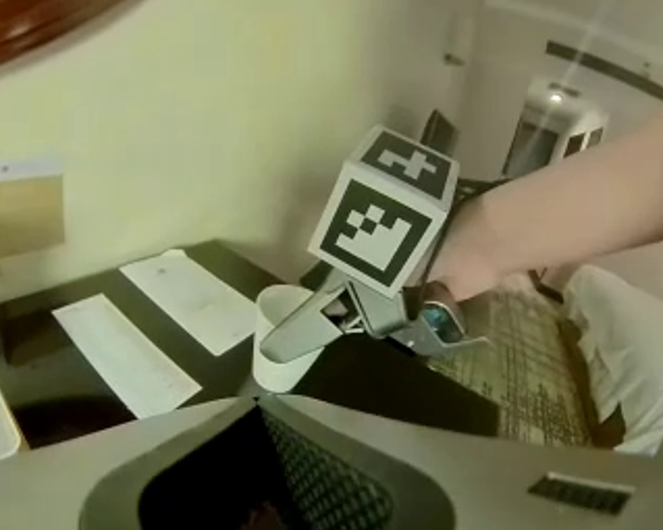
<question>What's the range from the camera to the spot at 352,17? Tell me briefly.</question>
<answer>Roughly 0.684 m from the viewpoint.</answer>
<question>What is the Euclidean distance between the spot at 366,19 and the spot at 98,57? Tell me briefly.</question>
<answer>Roughly 0.773 m in a straight line.</answer>
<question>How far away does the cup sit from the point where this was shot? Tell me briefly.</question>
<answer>Somewhere near 0.299 m.</answer>
